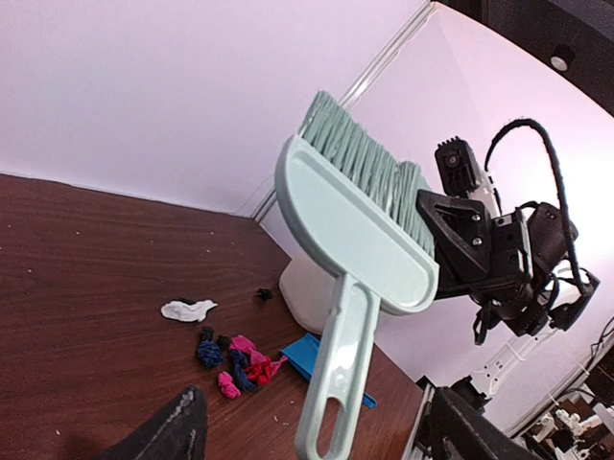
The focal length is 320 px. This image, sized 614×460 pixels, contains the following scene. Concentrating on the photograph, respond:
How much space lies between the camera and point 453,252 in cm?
20.9

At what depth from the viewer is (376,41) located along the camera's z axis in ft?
2.792

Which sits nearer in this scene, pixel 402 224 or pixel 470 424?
pixel 470 424

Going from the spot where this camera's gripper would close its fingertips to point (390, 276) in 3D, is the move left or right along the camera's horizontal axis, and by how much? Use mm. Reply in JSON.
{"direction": "right", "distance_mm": 35}

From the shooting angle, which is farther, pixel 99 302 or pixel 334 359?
pixel 99 302

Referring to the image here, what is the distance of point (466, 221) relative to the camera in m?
0.230

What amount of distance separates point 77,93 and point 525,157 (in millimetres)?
1008

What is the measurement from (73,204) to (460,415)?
0.573 m

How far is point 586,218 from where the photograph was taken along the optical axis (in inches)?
25.03

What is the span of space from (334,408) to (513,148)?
77.7 cm

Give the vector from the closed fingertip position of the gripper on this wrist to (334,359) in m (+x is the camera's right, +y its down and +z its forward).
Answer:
(0.006, -0.010, 0.017)

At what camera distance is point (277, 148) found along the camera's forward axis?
887mm

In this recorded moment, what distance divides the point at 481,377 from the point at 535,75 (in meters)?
0.813

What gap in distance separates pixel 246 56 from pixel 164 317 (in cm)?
53.1

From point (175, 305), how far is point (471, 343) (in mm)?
743

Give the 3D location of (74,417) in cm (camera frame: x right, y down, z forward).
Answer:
(-21.6, 15.9, 20.4)

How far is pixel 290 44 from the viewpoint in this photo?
2.138ft

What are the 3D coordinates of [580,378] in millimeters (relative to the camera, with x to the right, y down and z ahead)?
(691, 360, 591)

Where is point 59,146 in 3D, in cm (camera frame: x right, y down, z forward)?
(-43.3, -15.8, 41.3)

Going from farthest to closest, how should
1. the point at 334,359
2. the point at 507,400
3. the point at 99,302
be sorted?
the point at 507,400 → the point at 99,302 → the point at 334,359

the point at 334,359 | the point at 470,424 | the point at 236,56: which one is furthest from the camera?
the point at 236,56

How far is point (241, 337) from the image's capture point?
1.491 ft

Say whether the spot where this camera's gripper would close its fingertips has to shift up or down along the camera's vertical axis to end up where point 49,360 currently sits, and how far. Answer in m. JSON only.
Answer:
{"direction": "down", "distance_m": 0.065}

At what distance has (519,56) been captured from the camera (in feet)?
2.326

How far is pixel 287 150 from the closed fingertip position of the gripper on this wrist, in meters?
0.100

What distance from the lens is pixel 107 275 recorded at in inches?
14.97
